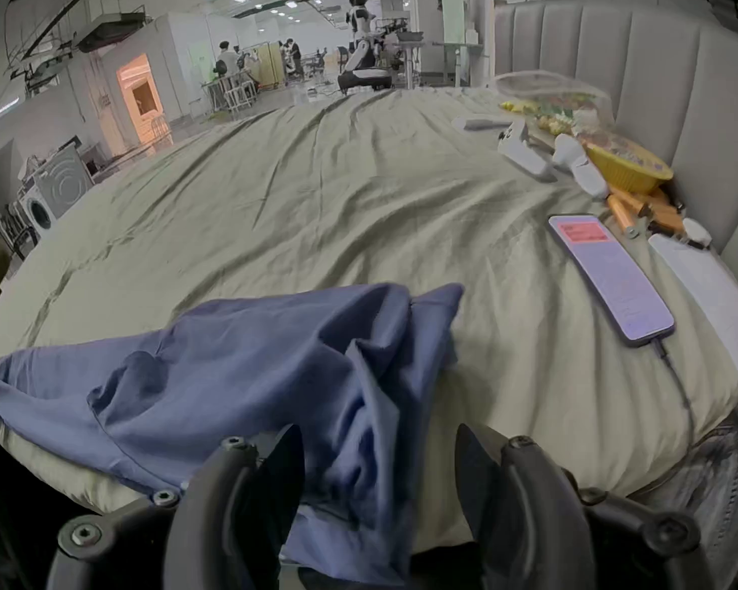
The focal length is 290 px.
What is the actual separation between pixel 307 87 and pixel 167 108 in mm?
3543

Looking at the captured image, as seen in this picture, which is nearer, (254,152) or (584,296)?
(584,296)

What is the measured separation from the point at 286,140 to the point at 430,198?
1.307ft

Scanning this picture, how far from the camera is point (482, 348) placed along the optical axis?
0.186m

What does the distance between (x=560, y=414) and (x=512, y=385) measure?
39 millimetres

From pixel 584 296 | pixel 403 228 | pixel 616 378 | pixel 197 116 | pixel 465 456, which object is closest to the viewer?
pixel 465 456

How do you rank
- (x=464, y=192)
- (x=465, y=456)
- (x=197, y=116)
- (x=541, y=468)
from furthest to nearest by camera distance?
(x=197, y=116), (x=464, y=192), (x=465, y=456), (x=541, y=468)

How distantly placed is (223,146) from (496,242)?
27.91 inches

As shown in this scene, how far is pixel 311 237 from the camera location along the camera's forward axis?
0.938ft

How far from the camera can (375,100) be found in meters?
0.749

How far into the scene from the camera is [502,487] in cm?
6.3

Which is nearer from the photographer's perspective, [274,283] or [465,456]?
[465,456]

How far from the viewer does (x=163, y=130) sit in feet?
15.713

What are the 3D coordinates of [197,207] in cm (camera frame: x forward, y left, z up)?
(38.5, 26.7, 13.8)

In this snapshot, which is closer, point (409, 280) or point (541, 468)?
point (541, 468)

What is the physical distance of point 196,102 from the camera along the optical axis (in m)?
4.846

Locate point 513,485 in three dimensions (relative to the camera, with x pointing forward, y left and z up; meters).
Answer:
(0.058, -0.038, -0.051)

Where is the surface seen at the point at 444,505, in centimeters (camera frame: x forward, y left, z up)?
(12.6, -4.1, -11.7)

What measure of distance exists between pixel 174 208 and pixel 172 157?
20.22 inches

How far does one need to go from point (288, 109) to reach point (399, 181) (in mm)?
761

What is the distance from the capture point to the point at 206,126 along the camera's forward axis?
3983 millimetres

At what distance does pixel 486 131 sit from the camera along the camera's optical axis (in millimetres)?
473

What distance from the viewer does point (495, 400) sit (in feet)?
0.526
